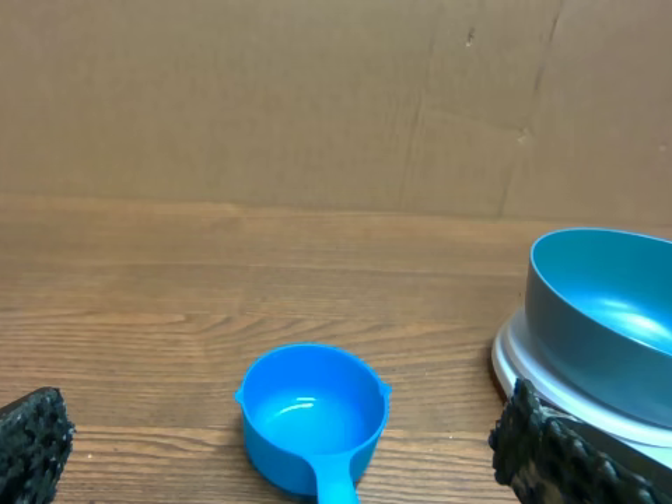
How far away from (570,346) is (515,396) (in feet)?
0.734

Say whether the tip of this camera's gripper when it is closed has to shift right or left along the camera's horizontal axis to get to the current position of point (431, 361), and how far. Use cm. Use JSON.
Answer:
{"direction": "right", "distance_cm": 8.7}

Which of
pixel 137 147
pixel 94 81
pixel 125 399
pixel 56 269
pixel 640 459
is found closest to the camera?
pixel 640 459

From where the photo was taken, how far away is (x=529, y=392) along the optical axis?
3.78 inches

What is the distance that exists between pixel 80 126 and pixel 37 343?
322 mm

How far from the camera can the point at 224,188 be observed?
60.6 centimetres

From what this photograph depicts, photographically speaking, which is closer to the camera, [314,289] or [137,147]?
[314,289]

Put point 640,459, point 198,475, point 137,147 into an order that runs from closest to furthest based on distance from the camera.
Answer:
point 640,459 → point 198,475 → point 137,147

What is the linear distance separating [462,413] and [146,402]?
22.4cm

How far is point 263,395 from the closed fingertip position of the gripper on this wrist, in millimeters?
209

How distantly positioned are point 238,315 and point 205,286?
0.189 feet

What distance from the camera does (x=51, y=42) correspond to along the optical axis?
19.46 inches

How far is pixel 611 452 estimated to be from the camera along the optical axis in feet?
0.239

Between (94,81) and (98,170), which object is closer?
(94,81)

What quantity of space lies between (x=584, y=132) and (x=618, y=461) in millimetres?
652

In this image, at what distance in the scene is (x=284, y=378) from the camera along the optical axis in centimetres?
30.4

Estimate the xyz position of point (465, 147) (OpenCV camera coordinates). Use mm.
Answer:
(169, -137, 618)

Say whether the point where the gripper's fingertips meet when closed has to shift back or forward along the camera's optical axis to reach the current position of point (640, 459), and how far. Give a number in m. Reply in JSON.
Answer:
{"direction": "back", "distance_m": 0.024}

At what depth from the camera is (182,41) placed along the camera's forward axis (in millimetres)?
513

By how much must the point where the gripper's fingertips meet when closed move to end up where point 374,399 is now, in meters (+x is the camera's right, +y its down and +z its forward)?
(0.033, 0.057, 0.189)

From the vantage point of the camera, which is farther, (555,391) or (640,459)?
(555,391)

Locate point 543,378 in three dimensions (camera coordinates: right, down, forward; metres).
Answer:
(0.139, 0.086, 0.320)

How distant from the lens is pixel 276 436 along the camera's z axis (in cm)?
28.9

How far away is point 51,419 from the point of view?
0.278 feet

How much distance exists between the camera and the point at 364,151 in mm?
604

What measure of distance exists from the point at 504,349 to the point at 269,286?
0.216 m

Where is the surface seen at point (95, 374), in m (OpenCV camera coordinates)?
(-0.177, 0.090, 0.318)
